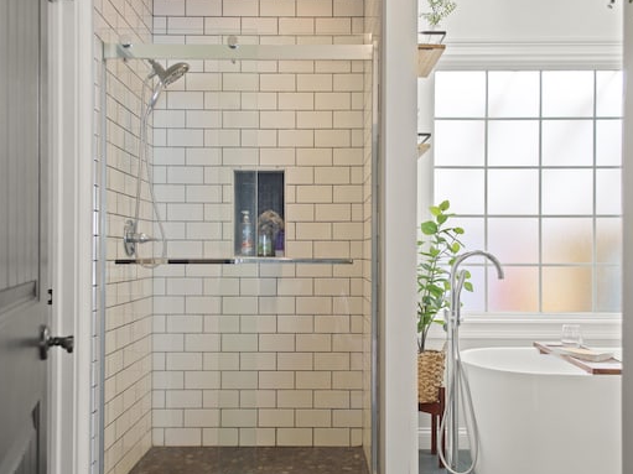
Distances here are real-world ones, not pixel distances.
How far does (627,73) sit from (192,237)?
1.78 meters

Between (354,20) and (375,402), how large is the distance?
188 cm

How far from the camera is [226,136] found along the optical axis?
8.68 ft

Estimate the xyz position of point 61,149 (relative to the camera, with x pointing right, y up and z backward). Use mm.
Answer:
(-869, 300, -2281)

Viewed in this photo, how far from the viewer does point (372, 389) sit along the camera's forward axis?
104 inches

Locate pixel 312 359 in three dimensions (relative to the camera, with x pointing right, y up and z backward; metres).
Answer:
(-0.02, -0.51, -2.80)

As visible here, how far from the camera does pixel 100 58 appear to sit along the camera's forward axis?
254cm

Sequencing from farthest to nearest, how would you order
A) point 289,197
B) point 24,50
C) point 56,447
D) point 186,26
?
point 186,26
point 289,197
point 56,447
point 24,50

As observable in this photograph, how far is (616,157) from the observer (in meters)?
3.90

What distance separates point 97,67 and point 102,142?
0.28m

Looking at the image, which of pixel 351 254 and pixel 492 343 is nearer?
pixel 351 254

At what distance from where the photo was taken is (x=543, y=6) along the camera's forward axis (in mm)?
3748

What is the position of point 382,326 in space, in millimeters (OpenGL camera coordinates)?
(249, -338, -2536)

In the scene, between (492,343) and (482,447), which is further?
(492,343)

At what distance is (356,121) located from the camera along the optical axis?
284cm

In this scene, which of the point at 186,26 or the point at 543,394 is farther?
the point at 186,26

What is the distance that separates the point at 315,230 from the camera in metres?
2.83

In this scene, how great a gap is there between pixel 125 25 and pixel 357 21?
1.15 m

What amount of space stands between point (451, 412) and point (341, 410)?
604mm

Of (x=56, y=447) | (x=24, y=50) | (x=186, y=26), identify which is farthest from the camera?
(x=186, y=26)

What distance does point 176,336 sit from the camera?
2.62 m

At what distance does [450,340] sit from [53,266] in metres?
1.76

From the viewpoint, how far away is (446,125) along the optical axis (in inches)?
155
